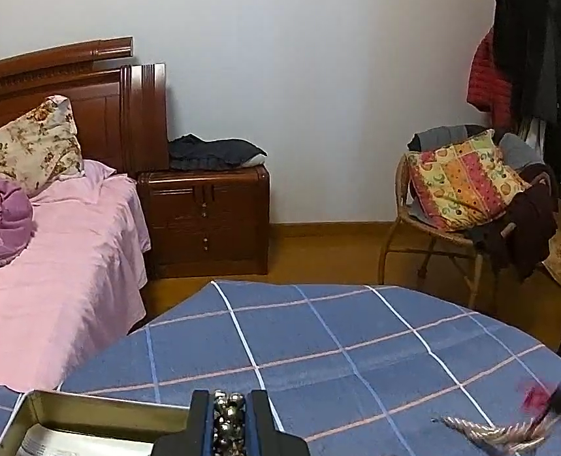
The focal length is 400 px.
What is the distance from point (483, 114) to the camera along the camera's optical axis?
220.4cm

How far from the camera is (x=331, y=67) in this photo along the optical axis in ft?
6.362

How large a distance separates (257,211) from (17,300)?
1.091 metres

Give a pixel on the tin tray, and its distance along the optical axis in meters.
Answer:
(39, 409), 0.239 meters

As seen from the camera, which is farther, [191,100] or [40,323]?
[191,100]

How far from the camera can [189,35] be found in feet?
5.663

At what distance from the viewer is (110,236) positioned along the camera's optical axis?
1.080 metres

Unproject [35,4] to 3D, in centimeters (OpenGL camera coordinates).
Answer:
(-109.7, 115.3, -145.4)

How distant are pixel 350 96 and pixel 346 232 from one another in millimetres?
757

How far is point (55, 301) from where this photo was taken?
2.334 ft

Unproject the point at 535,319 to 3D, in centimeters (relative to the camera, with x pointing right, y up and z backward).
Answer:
(120.8, -36.0, -157.1)

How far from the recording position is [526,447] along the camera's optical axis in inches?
10.46

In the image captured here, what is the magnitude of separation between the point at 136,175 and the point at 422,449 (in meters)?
1.565

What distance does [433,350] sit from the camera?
1.282 ft

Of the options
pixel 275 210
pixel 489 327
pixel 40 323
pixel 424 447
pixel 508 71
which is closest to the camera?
pixel 424 447

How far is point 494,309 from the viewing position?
5.170ft

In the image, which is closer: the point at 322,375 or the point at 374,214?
the point at 322,375

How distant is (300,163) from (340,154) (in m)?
0.225
